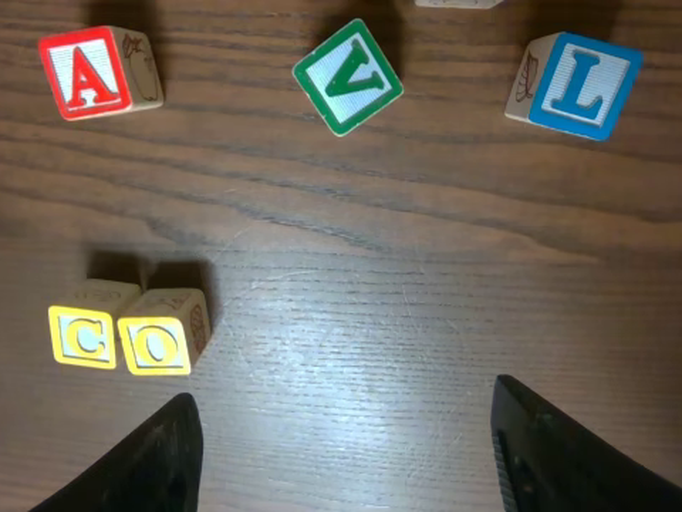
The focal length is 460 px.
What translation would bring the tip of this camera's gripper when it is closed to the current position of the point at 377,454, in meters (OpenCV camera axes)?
(0.022, 0.075, 0.160)

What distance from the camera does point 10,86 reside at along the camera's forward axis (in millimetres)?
197

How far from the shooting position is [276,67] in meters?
0.188

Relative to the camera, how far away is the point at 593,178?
197 mm

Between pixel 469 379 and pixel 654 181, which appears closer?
pixel 654 181

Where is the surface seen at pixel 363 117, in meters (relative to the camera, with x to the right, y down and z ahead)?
(0.008, -0.049, 0.165)

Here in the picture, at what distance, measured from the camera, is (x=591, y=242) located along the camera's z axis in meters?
0.207

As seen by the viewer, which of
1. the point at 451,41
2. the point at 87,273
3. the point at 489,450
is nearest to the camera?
the point at 451,41

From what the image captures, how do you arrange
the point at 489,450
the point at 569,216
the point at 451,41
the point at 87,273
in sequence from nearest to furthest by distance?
the point at 451,41
the point at 569,216
the point at 87,273
the point at 489,450

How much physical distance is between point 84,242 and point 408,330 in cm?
16.4

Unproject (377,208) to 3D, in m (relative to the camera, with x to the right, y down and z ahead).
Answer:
(0.016, -0.021, 0.207)

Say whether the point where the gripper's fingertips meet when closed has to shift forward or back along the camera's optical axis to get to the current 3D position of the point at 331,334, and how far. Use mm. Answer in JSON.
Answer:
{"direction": "forward", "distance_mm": 136}

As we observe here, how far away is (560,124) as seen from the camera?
16.2cm

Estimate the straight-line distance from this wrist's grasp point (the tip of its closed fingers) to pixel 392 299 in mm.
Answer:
131

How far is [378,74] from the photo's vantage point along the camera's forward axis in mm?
159

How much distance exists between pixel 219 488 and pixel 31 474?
118 mm

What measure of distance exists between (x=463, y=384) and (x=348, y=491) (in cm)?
9.6

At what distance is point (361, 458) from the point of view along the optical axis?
10.13 inches

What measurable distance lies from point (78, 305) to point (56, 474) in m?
0.145

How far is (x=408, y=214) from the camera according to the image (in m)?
0.207

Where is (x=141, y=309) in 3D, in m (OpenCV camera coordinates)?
(-0.090, 0.024, 0.207)

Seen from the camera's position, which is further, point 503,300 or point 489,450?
point 489,450

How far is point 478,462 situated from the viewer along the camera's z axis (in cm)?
25.3

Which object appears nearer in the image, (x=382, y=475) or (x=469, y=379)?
(x=469, y=379)

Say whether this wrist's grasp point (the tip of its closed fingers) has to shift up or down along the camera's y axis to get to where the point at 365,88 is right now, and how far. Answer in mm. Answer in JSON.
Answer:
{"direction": "up", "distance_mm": 93}

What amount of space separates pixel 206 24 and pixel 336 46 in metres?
0.063

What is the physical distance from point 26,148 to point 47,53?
0.204 ft
